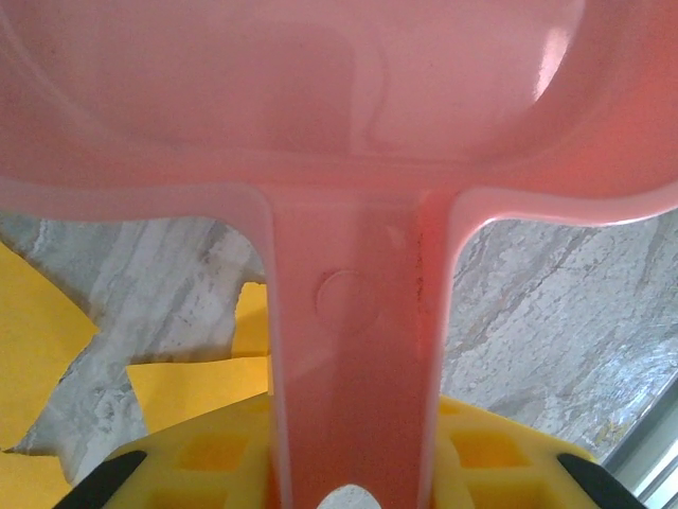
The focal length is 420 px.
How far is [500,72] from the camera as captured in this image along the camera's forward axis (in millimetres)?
94

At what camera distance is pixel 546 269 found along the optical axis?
13.6 cm

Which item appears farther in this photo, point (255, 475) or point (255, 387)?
point (255, 387)

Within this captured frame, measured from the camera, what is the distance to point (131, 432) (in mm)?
132

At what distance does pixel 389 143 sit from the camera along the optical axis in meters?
0.10

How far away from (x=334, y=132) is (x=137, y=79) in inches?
1.66

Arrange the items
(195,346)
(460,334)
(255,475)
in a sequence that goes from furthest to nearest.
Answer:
(460,334), (195,346), (255,475)

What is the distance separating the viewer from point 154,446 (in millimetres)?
63

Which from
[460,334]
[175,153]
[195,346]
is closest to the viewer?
[175,153]

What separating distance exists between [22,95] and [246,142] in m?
0.04

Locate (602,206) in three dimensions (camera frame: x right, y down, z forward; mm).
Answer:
(38, -7, 60)

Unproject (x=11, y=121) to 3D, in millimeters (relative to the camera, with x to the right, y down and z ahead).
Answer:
(-55, -22, 68)

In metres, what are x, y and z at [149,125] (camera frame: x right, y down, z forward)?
(-0.041, -0.027, 0.087)

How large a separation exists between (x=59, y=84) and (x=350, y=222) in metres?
0.07

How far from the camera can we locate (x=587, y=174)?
7.6 centimetres

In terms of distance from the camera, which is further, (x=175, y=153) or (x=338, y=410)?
(x=175, y=153)

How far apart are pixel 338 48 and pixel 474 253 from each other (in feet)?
0.23

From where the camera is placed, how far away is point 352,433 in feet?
0.20

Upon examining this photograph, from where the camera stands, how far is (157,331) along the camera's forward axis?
0.382ft

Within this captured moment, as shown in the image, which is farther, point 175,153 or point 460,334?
point 460,334

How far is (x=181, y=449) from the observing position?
6.3 cm

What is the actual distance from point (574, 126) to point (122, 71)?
96 millimetres

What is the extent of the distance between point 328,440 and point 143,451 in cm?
2.8
